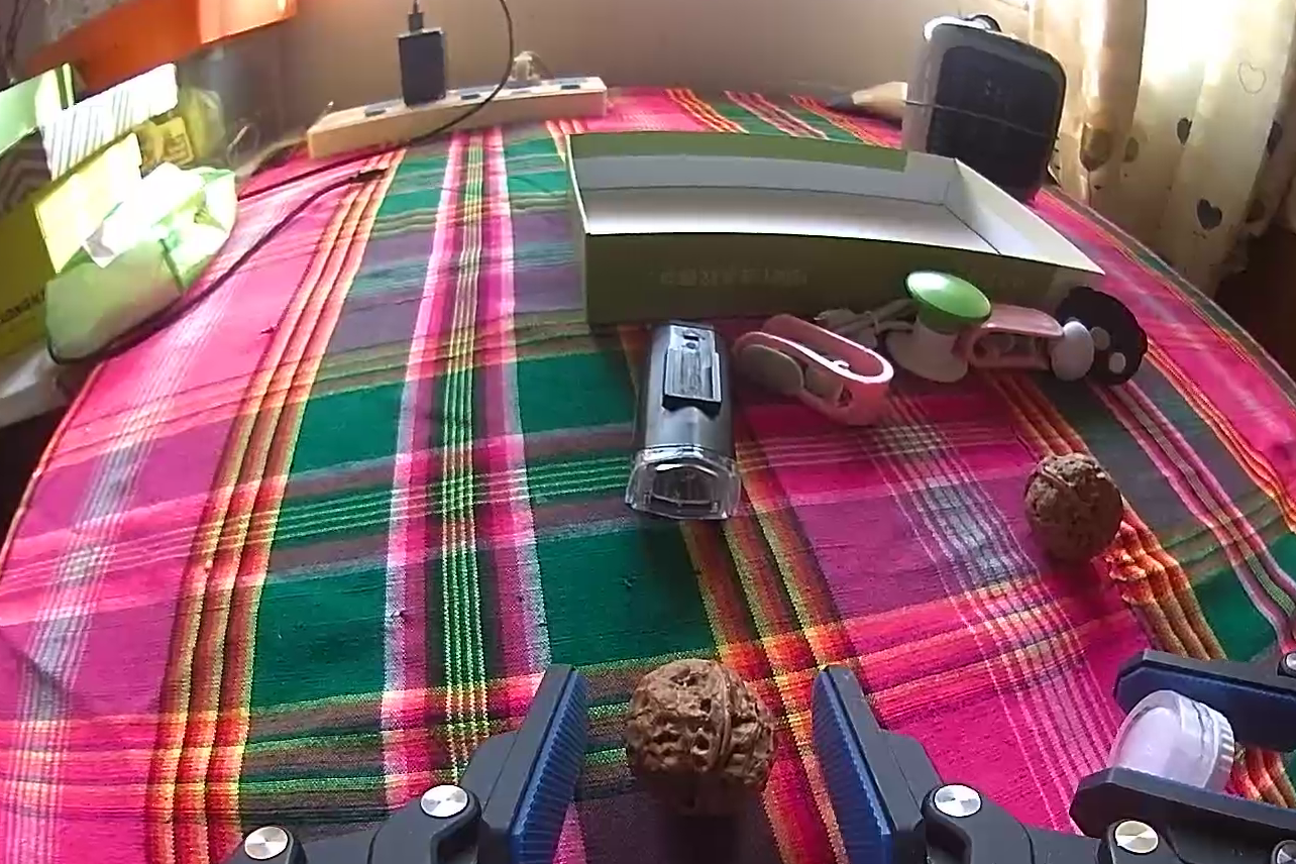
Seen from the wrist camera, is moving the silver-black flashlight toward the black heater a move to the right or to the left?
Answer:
right
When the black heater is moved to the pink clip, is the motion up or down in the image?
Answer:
down
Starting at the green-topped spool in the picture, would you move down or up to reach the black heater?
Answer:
up
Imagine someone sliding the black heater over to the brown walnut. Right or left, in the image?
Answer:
left
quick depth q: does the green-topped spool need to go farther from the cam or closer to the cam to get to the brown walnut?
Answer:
closer
